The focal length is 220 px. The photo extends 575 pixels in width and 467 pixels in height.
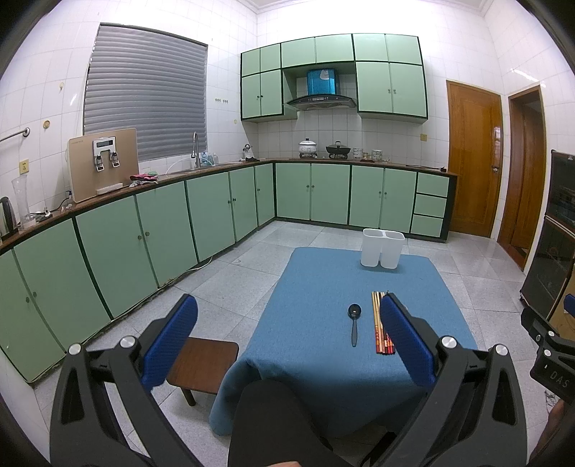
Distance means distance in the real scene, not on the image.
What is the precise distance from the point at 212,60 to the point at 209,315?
2.694 metres

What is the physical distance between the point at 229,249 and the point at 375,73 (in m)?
2.450

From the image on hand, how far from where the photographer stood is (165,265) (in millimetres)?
1396

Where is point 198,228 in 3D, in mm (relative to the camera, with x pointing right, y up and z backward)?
(-722, 57, -1653)

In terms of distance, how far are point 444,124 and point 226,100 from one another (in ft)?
9.097

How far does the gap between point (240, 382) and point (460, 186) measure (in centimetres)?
308.5

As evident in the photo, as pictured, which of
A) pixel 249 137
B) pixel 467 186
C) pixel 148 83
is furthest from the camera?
pixel 249 137

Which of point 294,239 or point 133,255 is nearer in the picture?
point 133,255

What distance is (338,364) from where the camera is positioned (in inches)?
15.70

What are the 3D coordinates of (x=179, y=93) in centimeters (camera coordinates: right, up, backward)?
(-110.6, 142.8, -168.0)

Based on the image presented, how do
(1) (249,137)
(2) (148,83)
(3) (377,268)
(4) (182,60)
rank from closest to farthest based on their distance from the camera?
1. (3) (377,268)
2. (2) (148,83)
3. (4) (182,60)
4. (1) (249,137)

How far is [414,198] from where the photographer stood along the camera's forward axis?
2.054m

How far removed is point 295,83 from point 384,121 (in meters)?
1.314

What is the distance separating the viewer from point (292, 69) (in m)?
2.185

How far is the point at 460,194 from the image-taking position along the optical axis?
7.268 feet

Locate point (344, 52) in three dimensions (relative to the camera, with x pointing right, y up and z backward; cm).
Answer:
(62.7, 207.5, -181.1)

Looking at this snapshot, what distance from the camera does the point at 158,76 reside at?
1384 millimetres

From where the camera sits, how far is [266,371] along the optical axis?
0.410 metres

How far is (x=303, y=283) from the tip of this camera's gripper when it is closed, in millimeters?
571

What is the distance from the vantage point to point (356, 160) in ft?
7.530

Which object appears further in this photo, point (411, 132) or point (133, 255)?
point (411, 132)

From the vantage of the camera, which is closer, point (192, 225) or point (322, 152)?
point (192, 225)

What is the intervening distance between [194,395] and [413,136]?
3.166 metres

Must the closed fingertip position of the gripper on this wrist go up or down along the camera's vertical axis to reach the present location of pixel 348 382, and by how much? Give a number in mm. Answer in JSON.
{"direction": "down", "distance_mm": 263}

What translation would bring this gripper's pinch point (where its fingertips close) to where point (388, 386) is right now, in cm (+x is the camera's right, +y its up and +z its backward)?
(20.6, -27.7, -21.2)

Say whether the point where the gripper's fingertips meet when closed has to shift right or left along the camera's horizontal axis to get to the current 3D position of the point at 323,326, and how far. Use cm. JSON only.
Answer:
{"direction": "right", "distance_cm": 8.7}

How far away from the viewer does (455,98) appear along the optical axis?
69.75 inches
